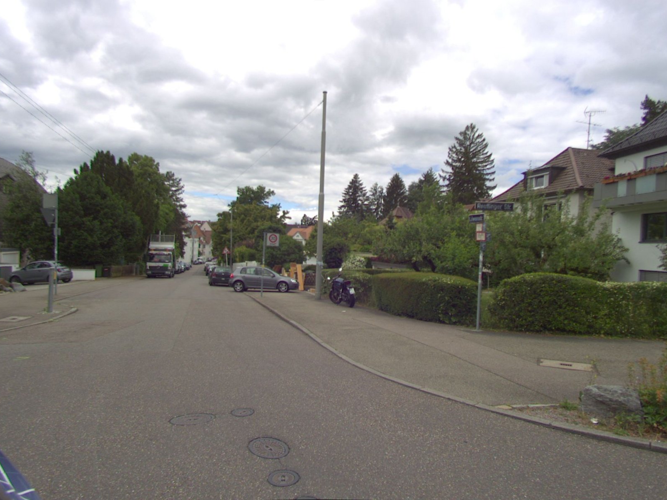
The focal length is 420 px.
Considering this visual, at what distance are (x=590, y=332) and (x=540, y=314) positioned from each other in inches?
39.0

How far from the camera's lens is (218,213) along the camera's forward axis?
6631cm

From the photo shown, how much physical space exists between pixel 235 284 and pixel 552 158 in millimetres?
28040

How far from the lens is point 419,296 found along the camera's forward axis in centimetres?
1140

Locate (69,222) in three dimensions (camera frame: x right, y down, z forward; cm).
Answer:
(-2016, -202, 3117)

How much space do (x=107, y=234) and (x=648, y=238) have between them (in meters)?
35.9

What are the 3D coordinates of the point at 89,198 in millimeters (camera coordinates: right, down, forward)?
(-19492, -4004, 32709)

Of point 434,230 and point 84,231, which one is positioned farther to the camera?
point 84,231

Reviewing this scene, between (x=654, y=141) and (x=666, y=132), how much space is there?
730 millimetres

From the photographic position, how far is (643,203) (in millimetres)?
20360

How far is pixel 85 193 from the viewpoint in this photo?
1290 inches

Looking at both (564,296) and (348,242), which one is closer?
(564,296)

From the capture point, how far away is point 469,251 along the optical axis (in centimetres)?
1420

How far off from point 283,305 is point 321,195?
543 cm

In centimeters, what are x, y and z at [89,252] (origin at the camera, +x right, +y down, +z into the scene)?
(-1923, 18, 3221)

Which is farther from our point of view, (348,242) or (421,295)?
(348,242)

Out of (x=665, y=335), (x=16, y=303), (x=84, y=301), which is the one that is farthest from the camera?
(x=84, y=301)

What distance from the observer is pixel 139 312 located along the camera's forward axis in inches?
464

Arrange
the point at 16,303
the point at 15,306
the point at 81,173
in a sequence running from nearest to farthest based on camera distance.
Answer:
the point at 15,306 → the point at 16,303 → the point at 81,173

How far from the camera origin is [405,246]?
16.8 m

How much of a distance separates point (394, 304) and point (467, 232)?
543cm

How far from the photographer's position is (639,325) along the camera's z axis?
863 cm

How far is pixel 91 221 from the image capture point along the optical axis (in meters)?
33.4
